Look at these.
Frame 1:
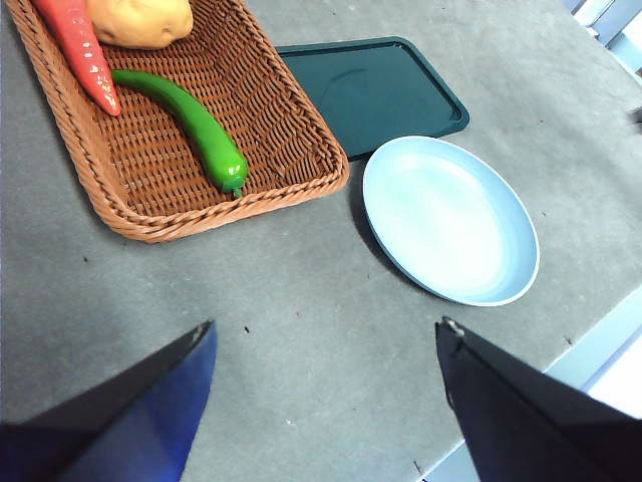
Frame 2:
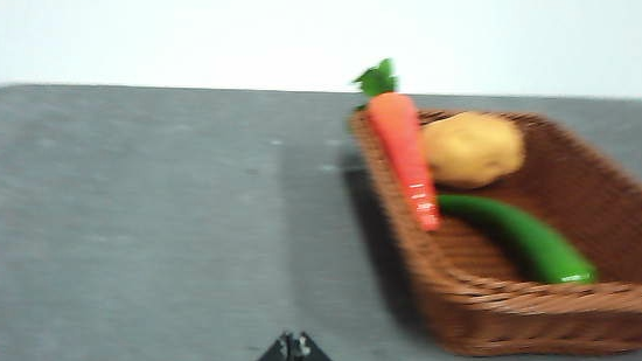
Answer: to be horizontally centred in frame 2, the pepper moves left.
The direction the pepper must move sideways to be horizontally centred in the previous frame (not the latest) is right.
